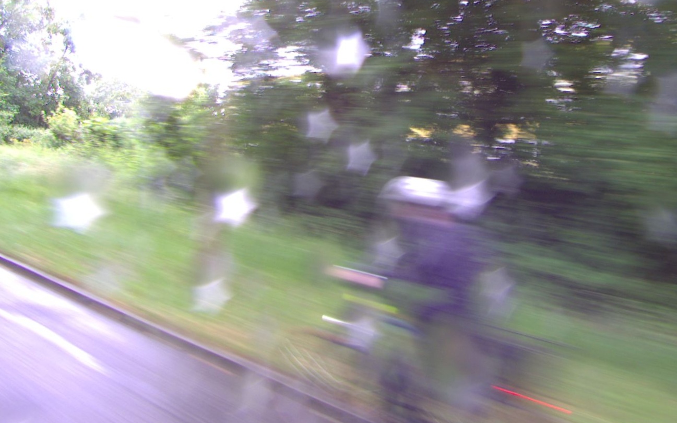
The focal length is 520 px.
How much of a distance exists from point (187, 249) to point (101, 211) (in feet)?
14.3

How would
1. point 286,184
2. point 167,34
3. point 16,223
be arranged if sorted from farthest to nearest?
point 167,34
point 286,184
point 16,223

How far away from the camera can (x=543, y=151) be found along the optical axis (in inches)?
317

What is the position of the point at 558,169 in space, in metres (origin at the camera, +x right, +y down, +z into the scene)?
(3.56, -0.66, 7.99)

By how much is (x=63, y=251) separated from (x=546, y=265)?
23.1 ft

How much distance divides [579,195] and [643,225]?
1.44 m

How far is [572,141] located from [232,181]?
329 inches

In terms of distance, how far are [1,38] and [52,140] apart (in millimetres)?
15266

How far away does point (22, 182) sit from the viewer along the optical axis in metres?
14.9

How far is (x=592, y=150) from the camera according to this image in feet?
24.1

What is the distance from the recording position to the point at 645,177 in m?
6.40

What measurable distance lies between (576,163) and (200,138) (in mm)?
10380

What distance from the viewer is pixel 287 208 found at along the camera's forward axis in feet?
38.6

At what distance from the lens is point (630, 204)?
7285 mm

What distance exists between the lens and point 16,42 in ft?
140

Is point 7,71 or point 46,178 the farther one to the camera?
point 7,71

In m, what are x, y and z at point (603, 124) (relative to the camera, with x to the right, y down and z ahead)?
(4.14, -1.32, 7.63)

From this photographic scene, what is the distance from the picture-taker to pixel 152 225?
10595 millimetres

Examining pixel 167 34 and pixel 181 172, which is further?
pixel 181 172

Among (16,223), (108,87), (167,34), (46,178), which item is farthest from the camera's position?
(108,87)

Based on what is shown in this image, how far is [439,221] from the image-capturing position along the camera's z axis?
9.53 feet

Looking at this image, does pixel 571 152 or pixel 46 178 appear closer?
pixel 571 152

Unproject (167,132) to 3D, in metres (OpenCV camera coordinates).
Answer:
(-4.51, -2.04, 14.29)
